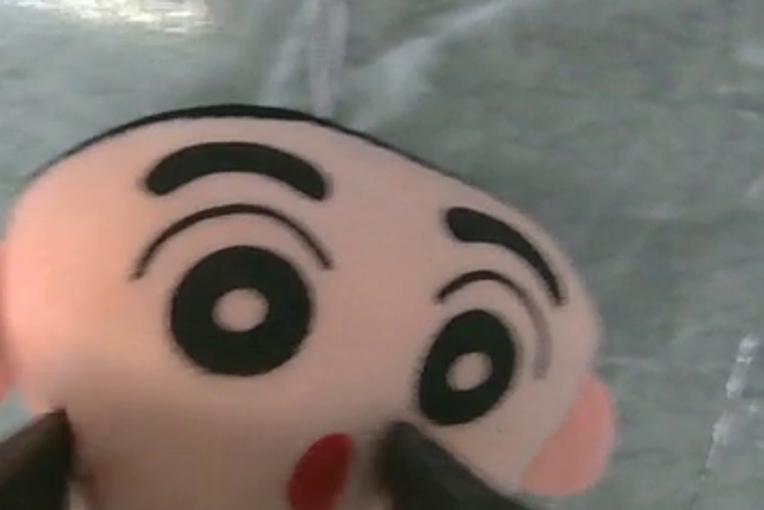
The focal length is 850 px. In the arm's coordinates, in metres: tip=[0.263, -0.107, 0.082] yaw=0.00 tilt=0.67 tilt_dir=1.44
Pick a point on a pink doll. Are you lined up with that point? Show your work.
Pink doll: at (233, 287)
Going straight down, the gripper lands at: (228, 436)
Offset right in the image ≈ -0.001 m
Offset up in the image ≈ 0.030 m
Image right, in the arm's axes = (cos(yaw), sin(yaw)) = (cos(0.00), sin(0.00)) = (1.000, 0.000)
Image up, in the arm's axes = (-sin(yaw), cos(yaw)) = (0.000, 1.000)
Move = offset right × image right + offset up × image up = -0.001 × (1.000, 0.000) + 0.030 × (0.000, 1.000) = (-0.001, 0.030) m
Goal = tip + move = (0.263, -0.107) + (-0.001, 0.030) = (0.262, -0.077) m
Length of the move = √((-0.001)² + 0.030²) = 0.030 m
Lined up (within 0.02 m)? 0.030 ≥ 0.02, so no
